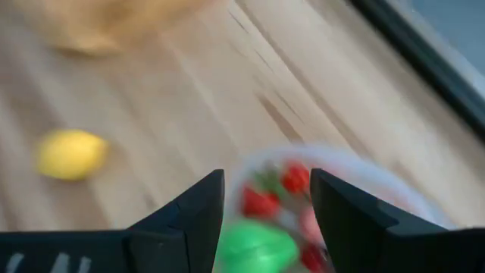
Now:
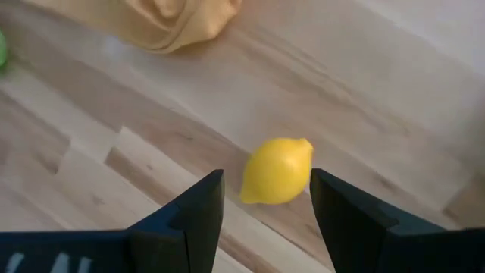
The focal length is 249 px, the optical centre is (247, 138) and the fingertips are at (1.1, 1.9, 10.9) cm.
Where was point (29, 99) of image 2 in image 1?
out of view
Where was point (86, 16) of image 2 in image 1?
out of view
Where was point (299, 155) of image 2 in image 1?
[85, 143]
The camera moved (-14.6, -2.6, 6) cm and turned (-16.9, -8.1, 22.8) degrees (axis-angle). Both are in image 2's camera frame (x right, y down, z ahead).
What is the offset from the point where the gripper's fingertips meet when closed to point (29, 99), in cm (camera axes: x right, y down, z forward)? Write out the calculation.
Same point in image 1: out of view, so can't triangulate
Estimated depth ~ 24.0 cm
Right of the camera ~ -21.4 cm
Down from the camera ~ -3.8 cm
From the fingertips = (right, down, depth) - fingertips = (-21.4, -3.8, 24.0) - (1.1, 1.9, 10.9) = (-22.5, -5.7, 13.1) cm
Is that point where the fingertips would close? no
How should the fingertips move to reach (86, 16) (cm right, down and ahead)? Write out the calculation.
Same point in image 1: out of view, so can't triangulate
Estimated depth ~ 20.5 cm
Right of the camera ~ -13.5 cm
Down from the camera ~ -10.2 cm
From the fingertips = (right, down, depth) - fingertips = (-13.5, -10.2, 20.5) - (1.1, 1.9, 10.9) = (-14.6, -12.1, 9.6) cm
Is that point where the fingertips would close? no
